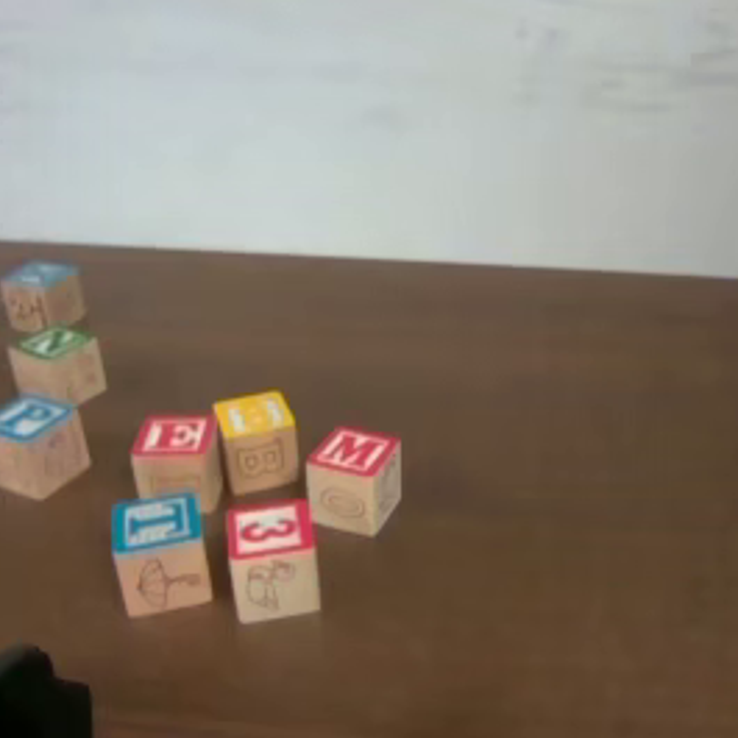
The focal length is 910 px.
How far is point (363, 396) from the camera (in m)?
0.470
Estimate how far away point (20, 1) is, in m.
0.551
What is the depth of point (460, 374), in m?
0.495
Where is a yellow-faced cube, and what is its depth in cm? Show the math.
Position in the image: (254, 416)
Endpoints: (225, 449), (293, 434)
Span in the image = √((293 − 225)² + (449 − 434)²) = 70 px
Actual span ≈ 2.9 cm
Depth = focal length × actual span / span in the image = 910 × 2.9 / 70 = 37.7 cm
